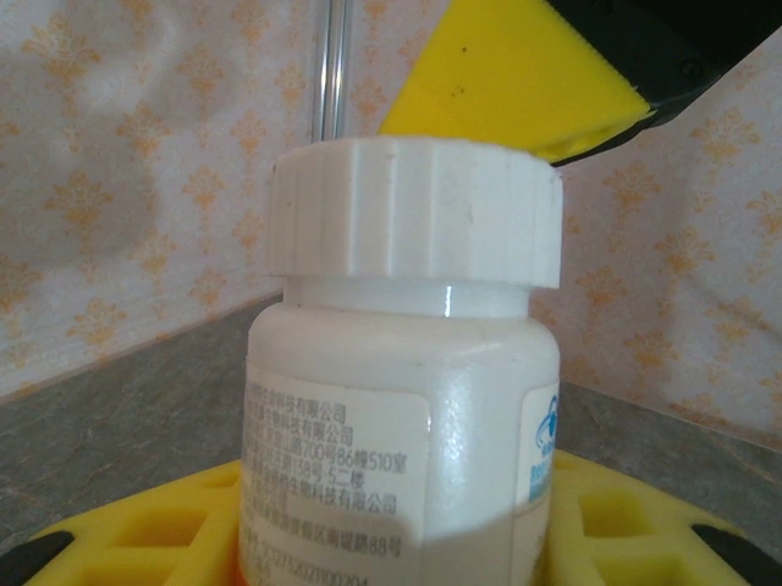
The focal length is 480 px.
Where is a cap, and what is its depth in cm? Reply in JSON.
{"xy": [379, 206], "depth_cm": 5.5}
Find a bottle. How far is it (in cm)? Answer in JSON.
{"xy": [403, 371], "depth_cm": 5.3}
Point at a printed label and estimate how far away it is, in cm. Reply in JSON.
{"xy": [335, 457], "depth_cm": 5.4}
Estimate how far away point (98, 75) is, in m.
0.424
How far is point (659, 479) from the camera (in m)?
0.411
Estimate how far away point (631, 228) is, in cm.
54.9
